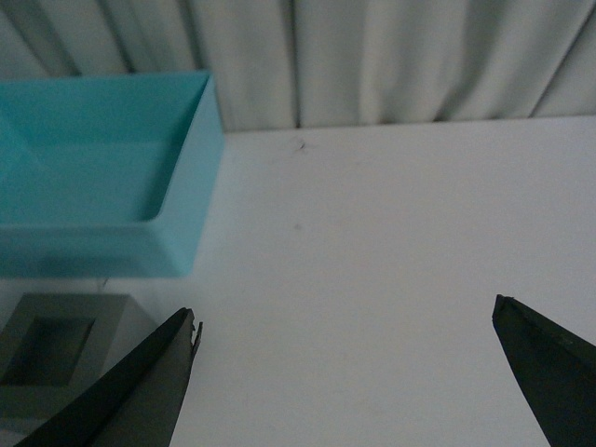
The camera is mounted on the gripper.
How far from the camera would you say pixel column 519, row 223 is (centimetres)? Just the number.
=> 40.7
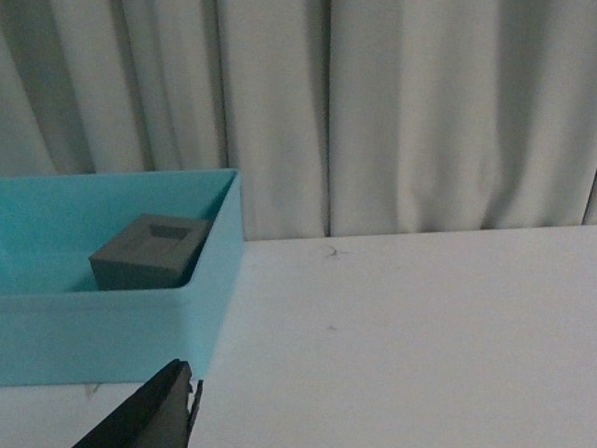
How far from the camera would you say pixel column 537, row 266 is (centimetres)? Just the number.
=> 58.0
